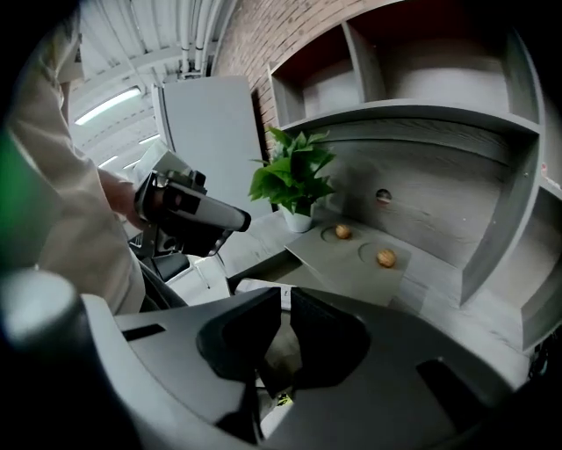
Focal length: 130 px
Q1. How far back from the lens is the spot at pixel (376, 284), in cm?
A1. 19.1

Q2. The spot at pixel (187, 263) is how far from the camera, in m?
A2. 0.829

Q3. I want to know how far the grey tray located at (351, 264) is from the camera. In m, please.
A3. 0.241

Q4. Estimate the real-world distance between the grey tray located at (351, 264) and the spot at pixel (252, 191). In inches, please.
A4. 9.8

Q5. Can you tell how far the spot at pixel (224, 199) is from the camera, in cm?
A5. 78.5

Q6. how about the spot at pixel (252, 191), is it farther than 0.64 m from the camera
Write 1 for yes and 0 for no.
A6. 0

